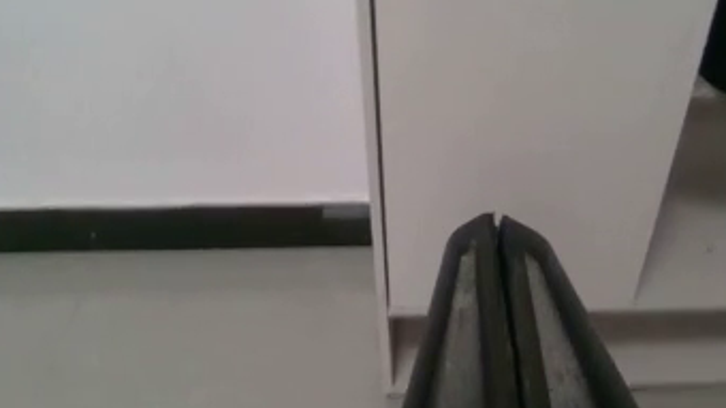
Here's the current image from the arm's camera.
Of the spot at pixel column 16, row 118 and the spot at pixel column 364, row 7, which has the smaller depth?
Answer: spot at pixel column 364, row 7
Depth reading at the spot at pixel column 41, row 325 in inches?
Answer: 34.4
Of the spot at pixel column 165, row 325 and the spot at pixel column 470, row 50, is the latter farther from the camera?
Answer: No.
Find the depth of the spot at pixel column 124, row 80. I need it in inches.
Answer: 32.4
